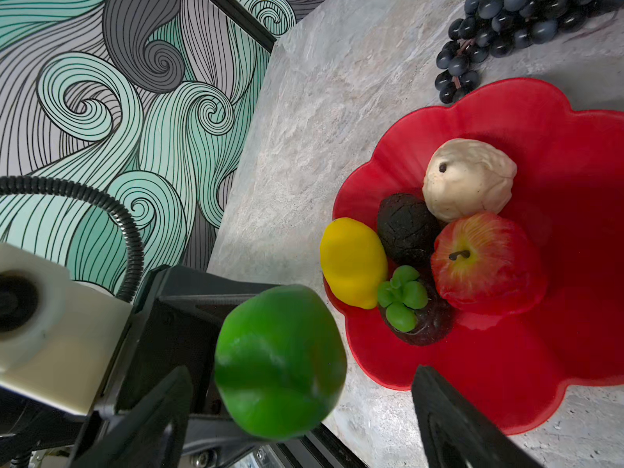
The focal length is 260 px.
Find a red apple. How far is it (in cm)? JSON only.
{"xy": [487, 259], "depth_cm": 17.3}
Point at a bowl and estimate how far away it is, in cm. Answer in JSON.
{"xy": [584, 365], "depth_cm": 14.8}
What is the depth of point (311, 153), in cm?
48.0
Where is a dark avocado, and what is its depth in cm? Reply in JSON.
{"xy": [406, 229], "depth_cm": 23.9}
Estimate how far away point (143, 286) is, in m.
0.148
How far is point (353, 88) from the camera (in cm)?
44.0
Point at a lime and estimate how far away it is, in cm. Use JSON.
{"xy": [280, 361], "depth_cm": 7.9}
